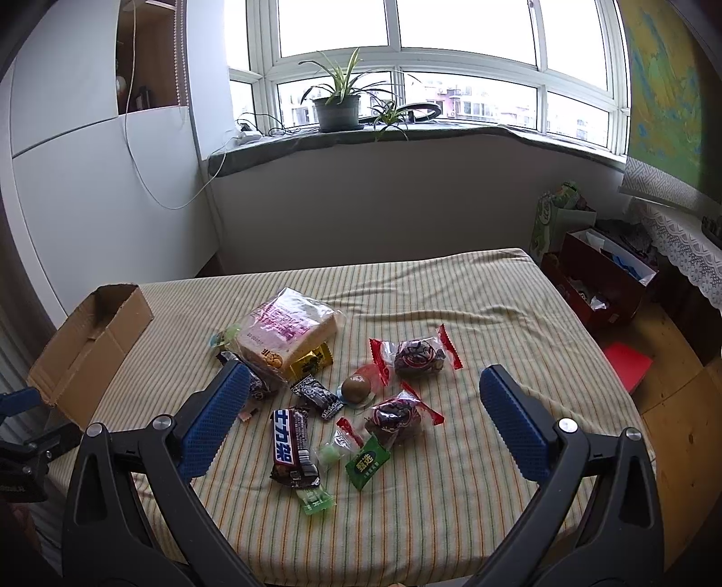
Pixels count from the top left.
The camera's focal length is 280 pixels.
> Less than 10 cm from the camera: is that where the point at (145,375) is? Reply YES or NO.
NO
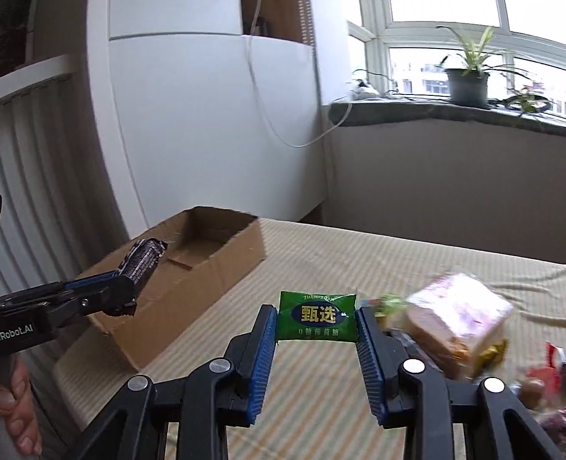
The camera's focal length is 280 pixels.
> Less than 45 cm from the camera: is that where the point at (306,98) is? Reply YES or NO.
NO
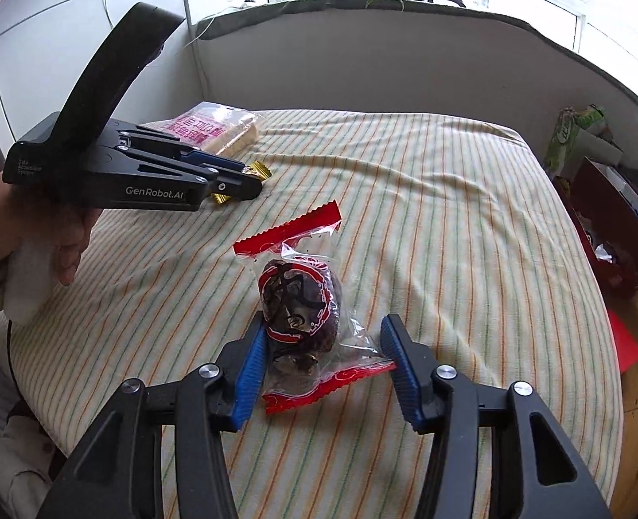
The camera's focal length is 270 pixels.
> Less than 8 cm from the camera: is that where the point at (113,283) is? Reply YES or NO.
NO
